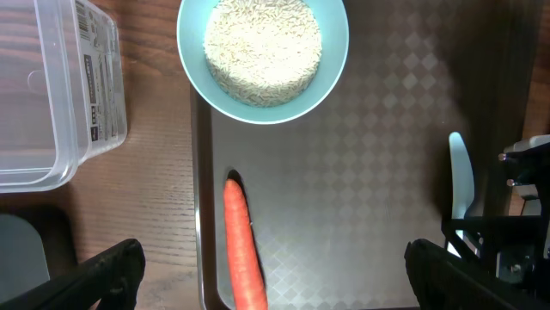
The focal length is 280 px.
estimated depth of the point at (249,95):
9.2in
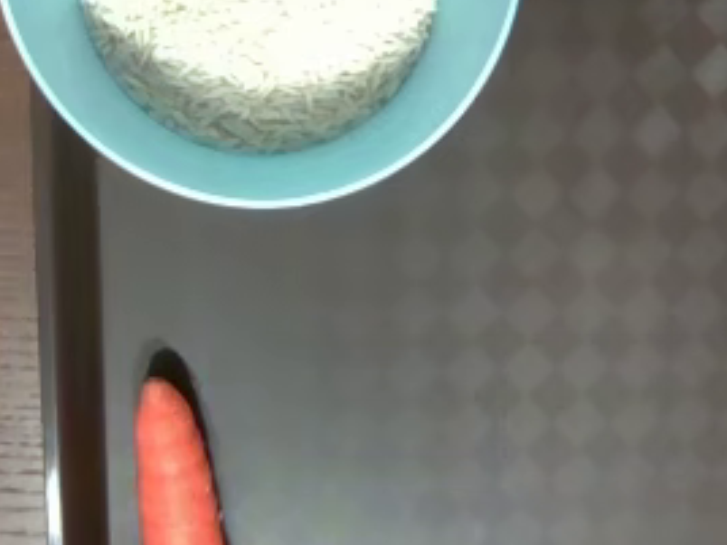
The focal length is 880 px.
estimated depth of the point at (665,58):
10.3in
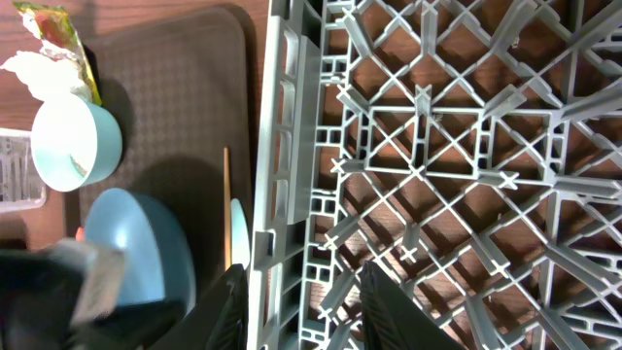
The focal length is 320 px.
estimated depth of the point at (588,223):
9.4in
